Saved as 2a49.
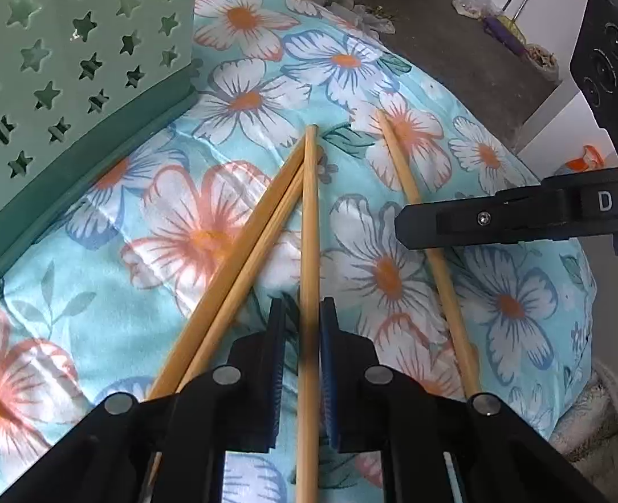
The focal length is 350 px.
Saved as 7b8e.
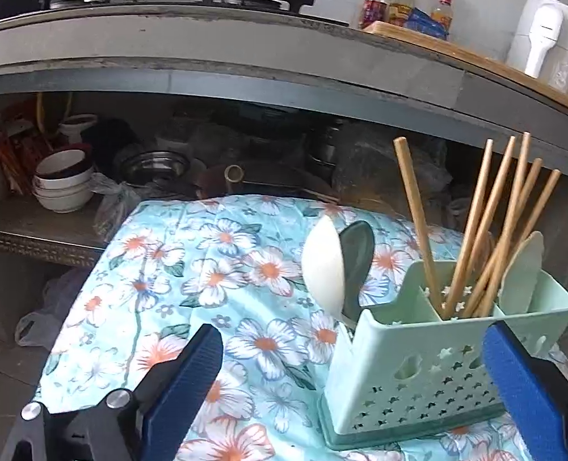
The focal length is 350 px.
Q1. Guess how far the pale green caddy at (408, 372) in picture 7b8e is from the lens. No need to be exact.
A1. 8 in from the camera.

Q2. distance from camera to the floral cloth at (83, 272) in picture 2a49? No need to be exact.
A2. The camera is 4 in from the floral cloth at (83, 272) in picture 2a49.

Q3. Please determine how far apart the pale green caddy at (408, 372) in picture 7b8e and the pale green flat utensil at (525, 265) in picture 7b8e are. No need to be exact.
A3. Looks like 5 in.

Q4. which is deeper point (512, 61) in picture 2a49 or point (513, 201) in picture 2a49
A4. I think point (512, 61) in picture 2a49.

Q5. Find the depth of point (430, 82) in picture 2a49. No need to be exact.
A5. Its depth is about 8 in.

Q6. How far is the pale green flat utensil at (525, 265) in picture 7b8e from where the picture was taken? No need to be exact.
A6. 9 in.

